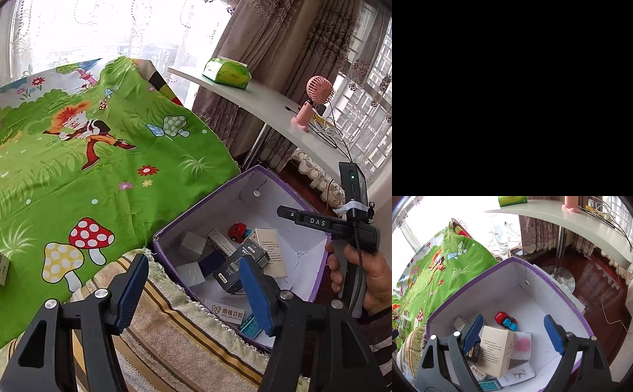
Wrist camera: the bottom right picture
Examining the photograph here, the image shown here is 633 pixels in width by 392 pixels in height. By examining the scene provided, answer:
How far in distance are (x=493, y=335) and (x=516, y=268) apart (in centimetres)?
15.9

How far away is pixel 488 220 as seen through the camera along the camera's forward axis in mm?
532

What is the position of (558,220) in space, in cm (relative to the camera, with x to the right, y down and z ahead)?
(8.3, -12.9, 12.2)

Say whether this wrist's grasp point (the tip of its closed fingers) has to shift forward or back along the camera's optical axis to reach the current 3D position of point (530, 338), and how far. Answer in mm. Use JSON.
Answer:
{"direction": "forward", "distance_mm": 50}

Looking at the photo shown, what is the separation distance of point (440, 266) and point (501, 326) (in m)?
0.347

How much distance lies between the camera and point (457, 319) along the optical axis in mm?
218

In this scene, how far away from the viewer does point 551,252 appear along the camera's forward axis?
0.983 m

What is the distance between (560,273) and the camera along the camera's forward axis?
0.885 meters

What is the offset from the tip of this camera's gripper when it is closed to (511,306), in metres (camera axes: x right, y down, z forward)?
(-0.007, 0.011, 0.131)

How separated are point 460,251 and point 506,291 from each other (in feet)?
0.704

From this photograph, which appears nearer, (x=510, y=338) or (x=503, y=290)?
(x=510, y=338)

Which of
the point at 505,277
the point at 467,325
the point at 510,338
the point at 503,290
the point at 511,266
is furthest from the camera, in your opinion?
the point at 503,290

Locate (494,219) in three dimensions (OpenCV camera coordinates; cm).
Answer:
(-15.0, -54.1, 55.1)

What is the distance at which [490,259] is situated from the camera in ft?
0.726

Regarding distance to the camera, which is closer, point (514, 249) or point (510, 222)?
point (510, 222)

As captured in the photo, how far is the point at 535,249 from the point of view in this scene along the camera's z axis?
0.918 m

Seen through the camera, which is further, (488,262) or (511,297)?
(511,297)

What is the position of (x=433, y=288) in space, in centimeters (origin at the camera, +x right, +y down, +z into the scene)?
(-26.8, -0.4, 22.5)

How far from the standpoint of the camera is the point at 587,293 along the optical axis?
79.2cm

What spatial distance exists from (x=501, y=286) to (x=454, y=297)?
0.130 meters

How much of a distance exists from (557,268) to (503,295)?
587mm

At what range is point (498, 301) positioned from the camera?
275 mm

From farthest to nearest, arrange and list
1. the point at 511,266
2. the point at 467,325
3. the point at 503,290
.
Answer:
the point at 503,290, the point at 511,266, the point at 467,325

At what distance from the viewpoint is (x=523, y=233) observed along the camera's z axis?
74.2 cm

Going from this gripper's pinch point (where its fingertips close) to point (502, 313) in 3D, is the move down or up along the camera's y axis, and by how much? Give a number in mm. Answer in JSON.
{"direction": "down", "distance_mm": 23}

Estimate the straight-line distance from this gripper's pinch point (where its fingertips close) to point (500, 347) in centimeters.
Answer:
6.6

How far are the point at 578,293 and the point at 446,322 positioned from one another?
1.084 m
